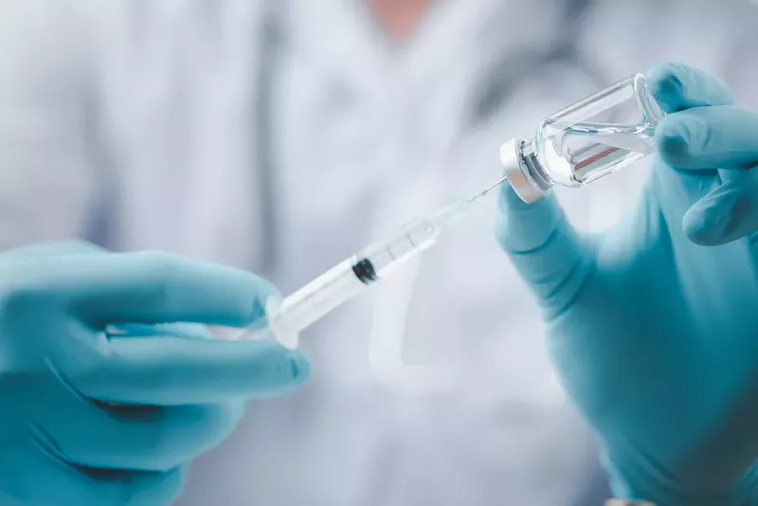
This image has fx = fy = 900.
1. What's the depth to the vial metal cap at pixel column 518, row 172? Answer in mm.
294mm
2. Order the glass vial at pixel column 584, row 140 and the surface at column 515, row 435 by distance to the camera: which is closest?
the glass vial at pixel column 584, row 140
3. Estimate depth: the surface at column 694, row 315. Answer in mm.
341mm
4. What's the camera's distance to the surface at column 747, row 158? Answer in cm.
28.2cm
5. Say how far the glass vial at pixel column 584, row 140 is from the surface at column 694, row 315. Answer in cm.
9.4cm
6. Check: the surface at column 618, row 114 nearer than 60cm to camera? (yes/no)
yes
